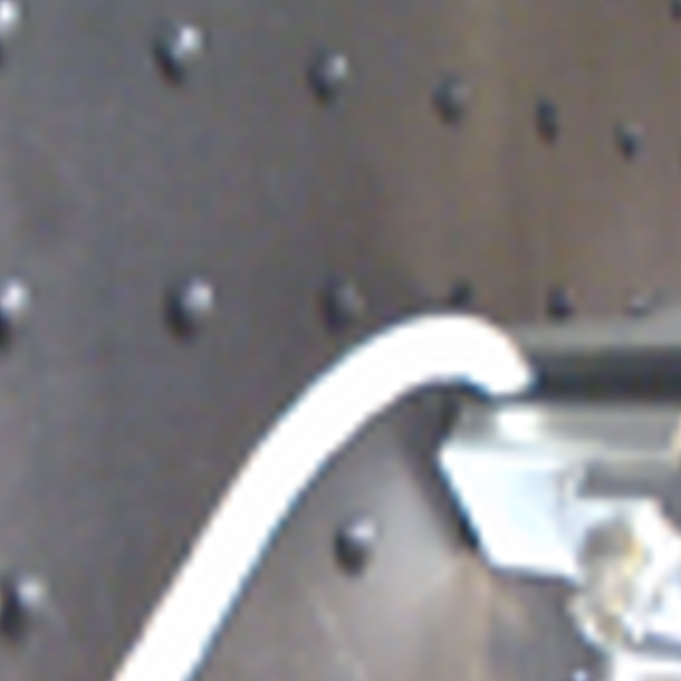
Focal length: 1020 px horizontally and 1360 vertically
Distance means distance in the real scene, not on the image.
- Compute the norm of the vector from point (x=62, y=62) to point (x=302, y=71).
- 3.8 centimetres.
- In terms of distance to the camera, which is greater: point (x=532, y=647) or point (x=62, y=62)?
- Point (x=532, y=647).
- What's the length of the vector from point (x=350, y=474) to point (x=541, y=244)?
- 5.4 centimetres.
